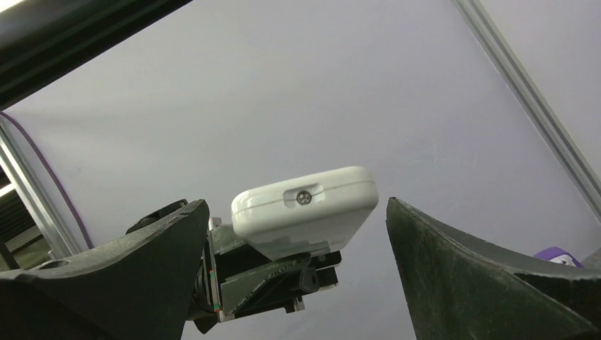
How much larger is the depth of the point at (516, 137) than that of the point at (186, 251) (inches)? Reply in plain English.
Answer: The additional distance from the camera to the point at (516, 137), beyond the point at (186, 251), is 22.5 inches.
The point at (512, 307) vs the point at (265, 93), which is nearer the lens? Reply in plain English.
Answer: From the camera's viewpoint, the closer of the point at (512, 307) and the point at (265, 93) is the point at (512, 307).
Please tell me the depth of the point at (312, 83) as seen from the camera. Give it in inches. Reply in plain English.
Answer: The scene depth at the point at (312, 83) is 26.9 inches.
